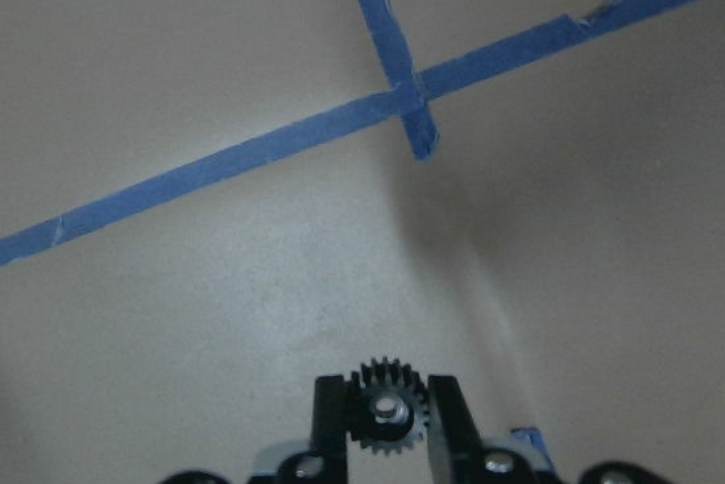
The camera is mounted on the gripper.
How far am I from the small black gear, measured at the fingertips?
13 millimetres

